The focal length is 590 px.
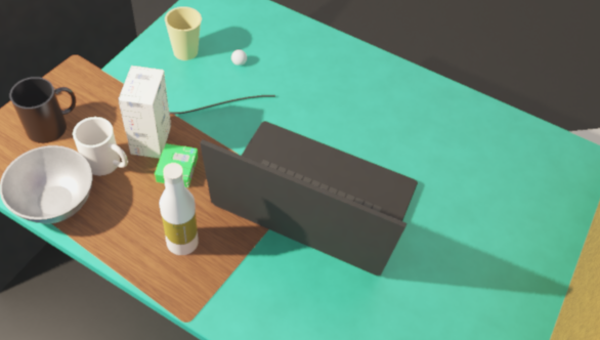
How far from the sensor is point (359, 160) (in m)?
1.257

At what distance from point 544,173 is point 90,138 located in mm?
965

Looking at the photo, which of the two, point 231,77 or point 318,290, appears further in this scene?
point 231,77

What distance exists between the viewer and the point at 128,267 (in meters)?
1.067

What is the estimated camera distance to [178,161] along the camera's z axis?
3.897ft

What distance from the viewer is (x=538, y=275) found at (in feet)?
3.773

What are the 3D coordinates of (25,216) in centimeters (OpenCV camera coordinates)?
(-50.0, 8.4, 103.1)

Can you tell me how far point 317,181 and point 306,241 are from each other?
149 mm

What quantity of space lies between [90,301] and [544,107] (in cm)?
207.5

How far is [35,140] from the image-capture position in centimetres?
120.9

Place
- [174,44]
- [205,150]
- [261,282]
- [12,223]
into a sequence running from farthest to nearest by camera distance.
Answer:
[12,223] → [174,44] → [261,282] → [205,150]

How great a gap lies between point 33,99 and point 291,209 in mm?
622

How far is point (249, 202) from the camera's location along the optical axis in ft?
3.544

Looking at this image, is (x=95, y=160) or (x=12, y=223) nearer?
(x=95, y=160)

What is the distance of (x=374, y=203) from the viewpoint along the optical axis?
1.195 m

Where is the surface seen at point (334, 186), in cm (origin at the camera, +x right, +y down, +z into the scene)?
(7.0, 3.5, 120.9)

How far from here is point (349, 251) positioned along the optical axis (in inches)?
42.13
